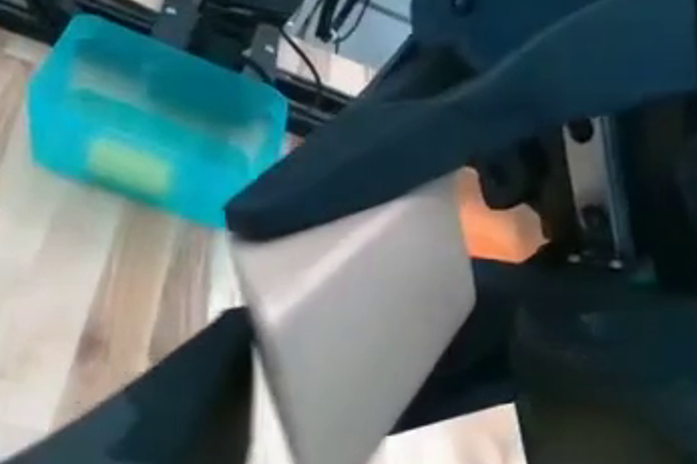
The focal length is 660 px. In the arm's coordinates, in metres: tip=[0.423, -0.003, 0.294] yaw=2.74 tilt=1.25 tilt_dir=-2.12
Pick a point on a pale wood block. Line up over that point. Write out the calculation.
Pale wood block: pixel (356, 340)
Spot straight below the gripper: (376, 334)
Gap right in the picture ~ -0.007 m
Gap up in the picture ~ -0.009 m
Picture right, in the arm's axes = (cos(yaw), sin(yaw)) = (cos(2.74), sin(2.74)) = (-0.920, 0.391)
Picture up, in the arm's axes = (-sin(yaw), cos(yaw)) = (-0.391, -0.920)
Move = gap right * picture right + gap up * picture up = -0.007 * (-0.920, 0.391) + (-0.009) * (-0.391, -0.920) = (0.010, 0.006) m
New position = tip + move = (0.423, -0.003) + (0.010, 0.006) = (0.433, 0.003) m
Length of the move = sqrt(0.010**2 + 0.006**2) = 0.012 m
Lined up to begin with (within 0.02 m)? 0.012 < 0.02, so yes
